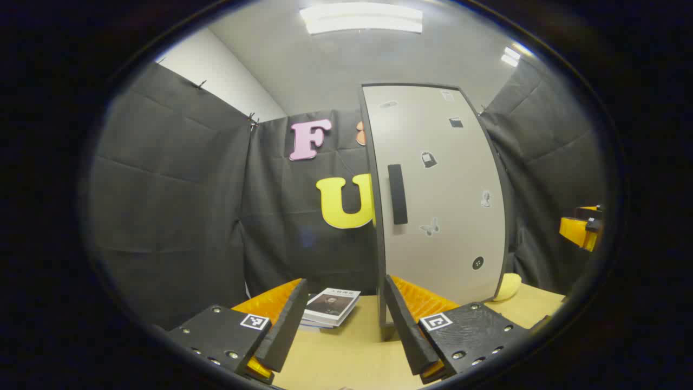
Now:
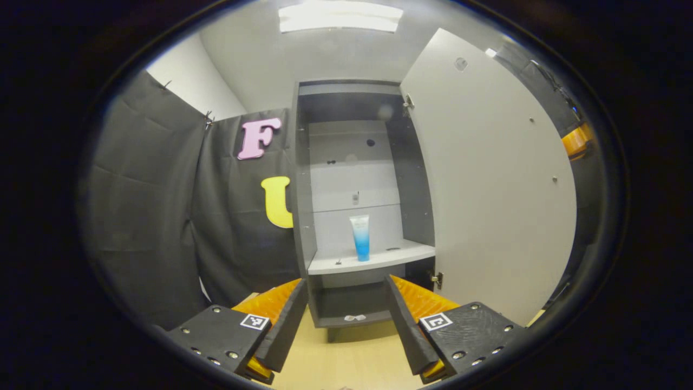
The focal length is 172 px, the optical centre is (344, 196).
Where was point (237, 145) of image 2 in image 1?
[288, 146]
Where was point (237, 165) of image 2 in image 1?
[290, 166]
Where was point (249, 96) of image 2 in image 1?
[289, 99]
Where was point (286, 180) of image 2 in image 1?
[341, 181]
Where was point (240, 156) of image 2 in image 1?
[292, 157]
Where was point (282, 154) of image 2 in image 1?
[336, 155]
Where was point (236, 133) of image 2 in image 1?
[285, 134]
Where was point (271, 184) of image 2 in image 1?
[326, 185]
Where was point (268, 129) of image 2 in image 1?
[319, 130]
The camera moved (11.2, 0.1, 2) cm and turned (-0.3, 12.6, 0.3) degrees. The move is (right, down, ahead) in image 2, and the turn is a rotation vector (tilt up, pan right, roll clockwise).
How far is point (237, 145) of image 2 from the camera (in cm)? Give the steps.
In image 1: (288, 146)
Lens distortion: too large to triangulate
Depth by eye ≈ 100.8 cm
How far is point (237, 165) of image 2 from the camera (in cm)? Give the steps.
In image 1: (290, 166)
Lens distortion: too large to triangulate
Depth by eye ≈ 97.2 cm
